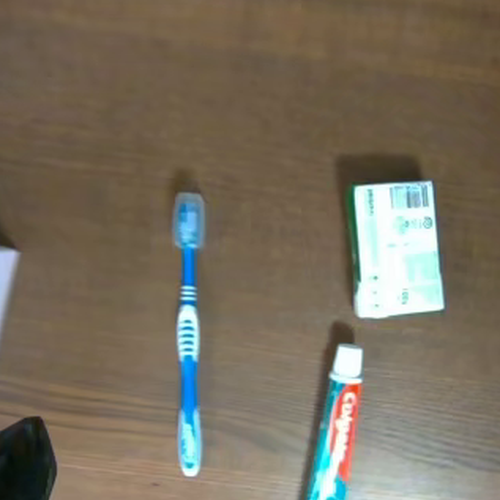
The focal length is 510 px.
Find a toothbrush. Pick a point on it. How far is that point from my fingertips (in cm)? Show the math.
Where the fingertips would meet: at (295, 446), depth ≈ 9.5 cm
Toothbrush: at (191, 220), depth ≈ 33.1 cm
Forward = object depth - fingertip depth = 33.1 - 9.5 = 23.6 cm
Right of the fingertips ≈ -6.8 cm
Down from the fingertips ≈ -6.0 cm
Distance = √(forward² + right² + down²) = √(23.6² + (-6.8)² + (-6.0)²) = 25.3 cm
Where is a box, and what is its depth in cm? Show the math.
Position in the image: (390, 207)
Opposite edges: (390, 184), (400, 314)
Size in pixels = √((400 - 390)² + (314 - 184)²) = 130 px
True size ≈ 8.5 cm
Distance = focal length × true size / size in pixels = 510 × 8.5 / 130 = 33.3 cm
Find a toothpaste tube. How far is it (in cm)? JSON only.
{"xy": [327, 483], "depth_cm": 34.0}
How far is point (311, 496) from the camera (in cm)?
34.4
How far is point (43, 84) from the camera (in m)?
0.348
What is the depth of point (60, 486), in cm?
34.9
